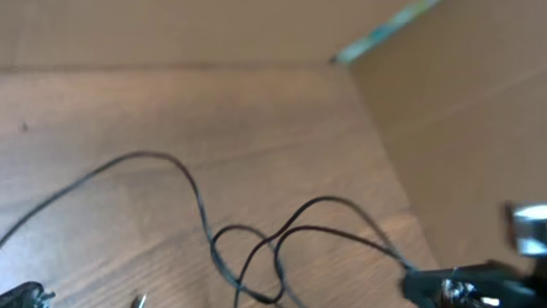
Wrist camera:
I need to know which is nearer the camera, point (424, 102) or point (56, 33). point (56, 33)
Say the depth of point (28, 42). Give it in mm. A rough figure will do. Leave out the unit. 441
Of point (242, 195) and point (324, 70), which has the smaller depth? point (242, 195)
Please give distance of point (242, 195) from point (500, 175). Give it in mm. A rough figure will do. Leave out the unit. 528
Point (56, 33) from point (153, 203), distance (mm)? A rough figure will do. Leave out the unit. 237
